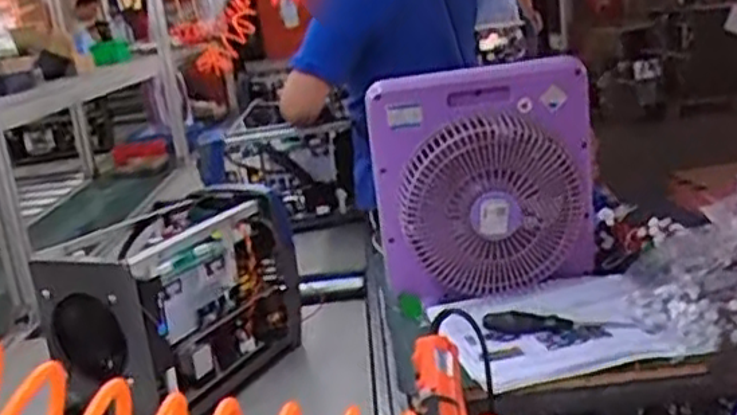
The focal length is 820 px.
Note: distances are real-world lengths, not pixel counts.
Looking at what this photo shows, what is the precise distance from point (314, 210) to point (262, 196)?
688 mm

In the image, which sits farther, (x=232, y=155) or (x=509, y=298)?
(x=232, y=155)

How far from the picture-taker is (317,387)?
49.26 inches

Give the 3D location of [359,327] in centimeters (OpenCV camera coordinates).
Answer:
(-1.5, 19.3, 132.8)

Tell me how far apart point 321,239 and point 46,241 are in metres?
0.727

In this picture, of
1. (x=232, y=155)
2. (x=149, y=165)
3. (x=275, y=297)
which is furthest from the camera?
(x=149, y=165)

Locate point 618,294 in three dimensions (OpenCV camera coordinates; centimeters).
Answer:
(33.9, 11.8, 111.8)

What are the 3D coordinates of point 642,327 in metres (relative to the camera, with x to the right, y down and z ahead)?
(0.349, 0.152, 1.050)

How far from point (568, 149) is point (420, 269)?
0.890 feet

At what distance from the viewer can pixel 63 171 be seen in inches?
108.60

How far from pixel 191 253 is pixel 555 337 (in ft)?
1.596

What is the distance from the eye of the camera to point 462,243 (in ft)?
3.824

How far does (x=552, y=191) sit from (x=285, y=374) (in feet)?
1.533

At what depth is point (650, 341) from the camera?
1025 millimetres

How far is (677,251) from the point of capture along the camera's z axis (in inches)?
46.83

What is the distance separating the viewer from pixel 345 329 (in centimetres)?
130.5

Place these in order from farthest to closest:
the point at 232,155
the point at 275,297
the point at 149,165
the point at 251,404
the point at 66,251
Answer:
the point at 149,165 > the point at 232,155 > the point at 275,297 > the point at 251,404 > the point at 66,251

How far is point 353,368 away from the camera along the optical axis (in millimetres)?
1312

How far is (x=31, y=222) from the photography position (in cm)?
209.0

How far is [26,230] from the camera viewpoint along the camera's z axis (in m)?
2.074

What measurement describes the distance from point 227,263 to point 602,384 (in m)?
0.504

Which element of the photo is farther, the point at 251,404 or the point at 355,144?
the point at 355,144

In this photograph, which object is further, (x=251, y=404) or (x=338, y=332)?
(x=338, y=332)
